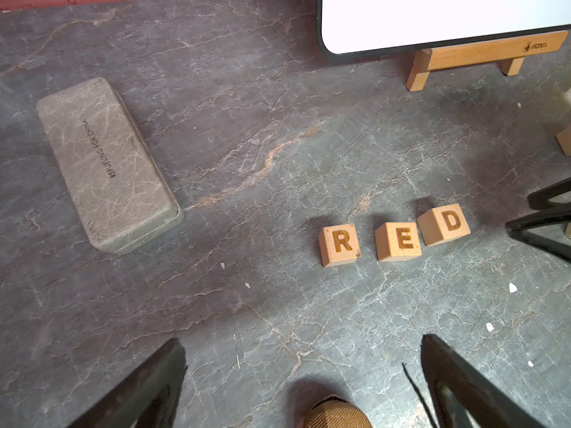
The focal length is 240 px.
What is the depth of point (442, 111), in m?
0.313
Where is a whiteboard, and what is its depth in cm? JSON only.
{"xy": [359, 24], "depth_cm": 24.0}
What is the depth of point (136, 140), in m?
0.222
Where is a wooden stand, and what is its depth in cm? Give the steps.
Pixel: (509, 50)
Edges: (411, 71), (559, 47)
Size in the image = √((559 − 411)² + (71 − 47)²) = 150 px
True size ≈ 18.6 cm
Depth = focal length × true size ÷ size in the image = 240 × 18.6 ÷ 150 = 29.8 cm
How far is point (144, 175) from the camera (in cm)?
21.1
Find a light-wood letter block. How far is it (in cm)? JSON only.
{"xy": [339, 246], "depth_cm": 21.2}
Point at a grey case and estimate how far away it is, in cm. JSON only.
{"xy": [123, 197], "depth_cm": 20.2}
